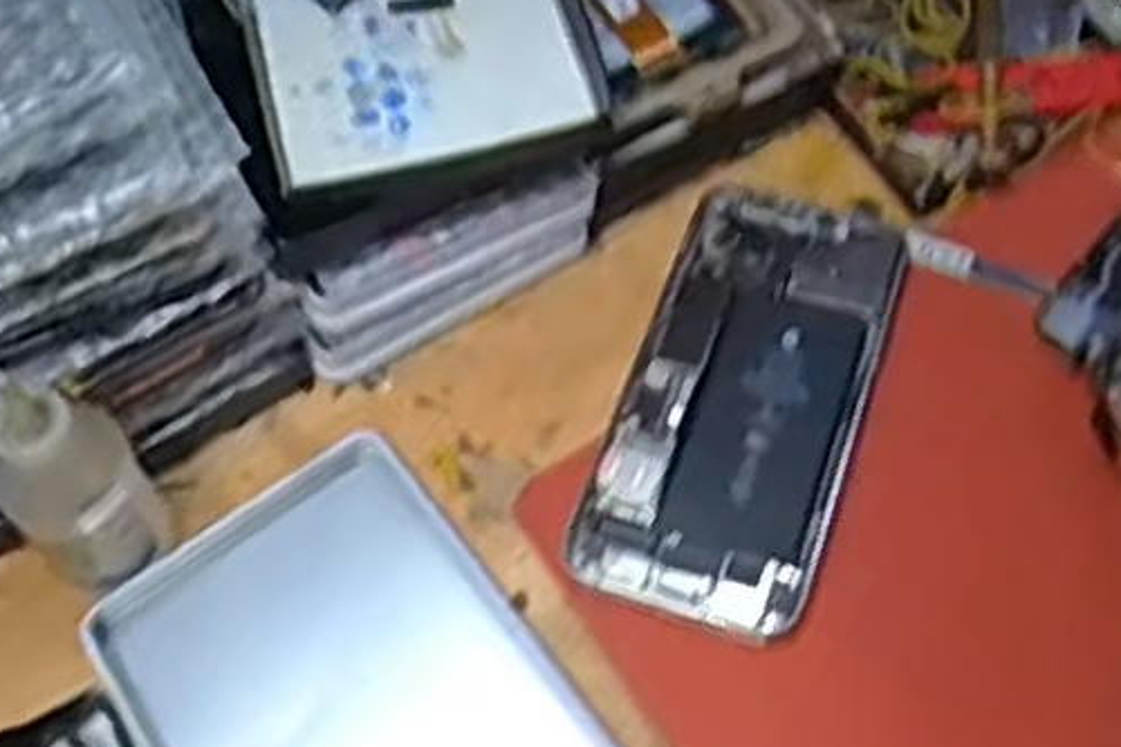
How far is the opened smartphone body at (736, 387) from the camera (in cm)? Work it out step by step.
Opposite edges: (805, 203), (667, 617)
Real span ≈ 13.6 cm
Span in pixels = sqrt((805 - 667)^2 + (617 - 203)^2) = 436 px
Focal length ≈ 1480 px
Depth = focal length * real span / span in pixels = 1480 * 13.6 / 436 = 46.2 cm
